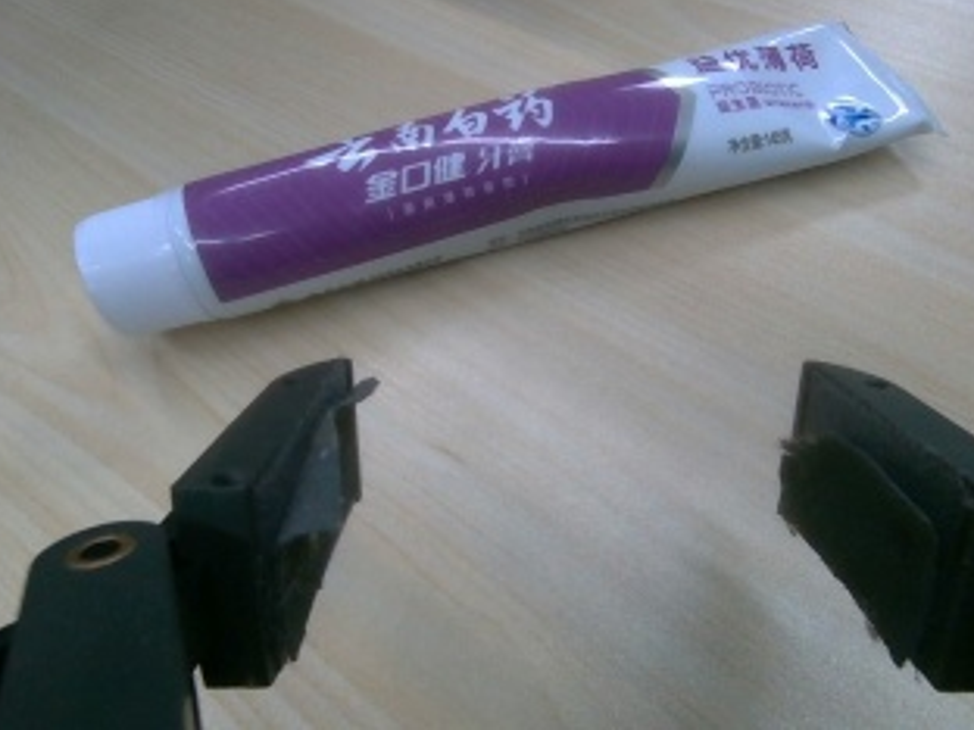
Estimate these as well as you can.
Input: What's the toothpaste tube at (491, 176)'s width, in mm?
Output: 31
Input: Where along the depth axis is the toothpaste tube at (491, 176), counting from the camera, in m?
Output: 0.143
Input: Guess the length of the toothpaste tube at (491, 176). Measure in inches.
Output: 7.5
